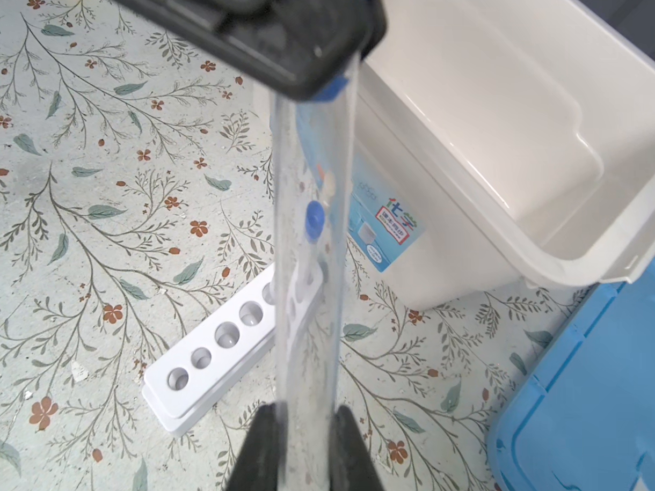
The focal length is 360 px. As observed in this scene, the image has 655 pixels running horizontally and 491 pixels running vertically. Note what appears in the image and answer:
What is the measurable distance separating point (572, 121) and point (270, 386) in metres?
0.35

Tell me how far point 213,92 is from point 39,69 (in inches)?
7.01

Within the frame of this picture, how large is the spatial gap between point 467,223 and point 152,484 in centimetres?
26.5

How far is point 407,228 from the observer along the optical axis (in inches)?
10.58

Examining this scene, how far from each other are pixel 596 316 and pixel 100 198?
50.3 centimetres

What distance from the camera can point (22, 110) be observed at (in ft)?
1.08

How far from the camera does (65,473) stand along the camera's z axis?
243 millimetres

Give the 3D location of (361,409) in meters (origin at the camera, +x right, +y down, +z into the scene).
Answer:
(0.026, 0.124, 0.307)

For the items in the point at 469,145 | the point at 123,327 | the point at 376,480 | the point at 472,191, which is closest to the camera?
the point at 376,480

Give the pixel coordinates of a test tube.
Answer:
(312, 156)

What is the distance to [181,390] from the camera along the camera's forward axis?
235 millimetres

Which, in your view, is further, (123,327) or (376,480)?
(123,327)

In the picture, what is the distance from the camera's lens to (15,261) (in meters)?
0.28

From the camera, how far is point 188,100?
1.245 ft

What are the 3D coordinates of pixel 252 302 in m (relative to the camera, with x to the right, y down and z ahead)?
(-0.057, 0.039, 0.269)

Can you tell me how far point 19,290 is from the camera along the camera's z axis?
27.4 centimetres

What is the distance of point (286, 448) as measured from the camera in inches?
3.25

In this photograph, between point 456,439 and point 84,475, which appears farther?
point 456,439
